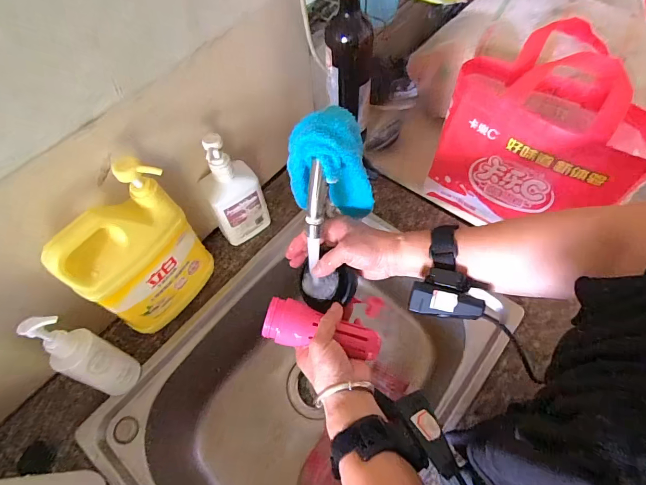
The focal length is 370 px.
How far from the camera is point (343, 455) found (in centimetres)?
31.5

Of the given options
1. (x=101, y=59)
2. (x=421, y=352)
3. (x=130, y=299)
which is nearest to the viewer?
(x=101, y=59)

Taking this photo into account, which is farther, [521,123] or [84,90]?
[521,123]

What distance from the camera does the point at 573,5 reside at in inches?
22.90

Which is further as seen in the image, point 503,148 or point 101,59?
point 503,148

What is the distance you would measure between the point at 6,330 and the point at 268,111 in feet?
1.456

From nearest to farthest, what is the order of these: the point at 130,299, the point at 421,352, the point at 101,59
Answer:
the point at 101,59
the point at 130,299
the point at 421,352

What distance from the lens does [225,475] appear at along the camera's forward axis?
0.602 metres

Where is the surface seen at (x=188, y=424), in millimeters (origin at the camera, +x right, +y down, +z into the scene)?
(-232, 314, 637)

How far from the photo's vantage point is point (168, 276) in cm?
47.5

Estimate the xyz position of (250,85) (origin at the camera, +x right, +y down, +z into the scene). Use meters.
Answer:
(-0.106, -0.230, 0.541)

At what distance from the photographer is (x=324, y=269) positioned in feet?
1.384

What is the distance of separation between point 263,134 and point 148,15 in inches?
9.87

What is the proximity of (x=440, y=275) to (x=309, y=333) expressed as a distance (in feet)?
0.508

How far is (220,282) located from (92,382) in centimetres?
20.8

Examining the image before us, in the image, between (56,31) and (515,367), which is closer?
(56,31)

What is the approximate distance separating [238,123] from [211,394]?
1.562ft

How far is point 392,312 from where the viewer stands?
722 millimetres

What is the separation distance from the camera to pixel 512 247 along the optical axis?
0.344 meters

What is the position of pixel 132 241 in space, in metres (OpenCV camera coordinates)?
(-0.211, -0.001, 0.411)

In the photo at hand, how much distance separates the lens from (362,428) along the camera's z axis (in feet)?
1.047

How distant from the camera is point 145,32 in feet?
1.238

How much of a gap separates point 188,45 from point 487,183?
0.417m
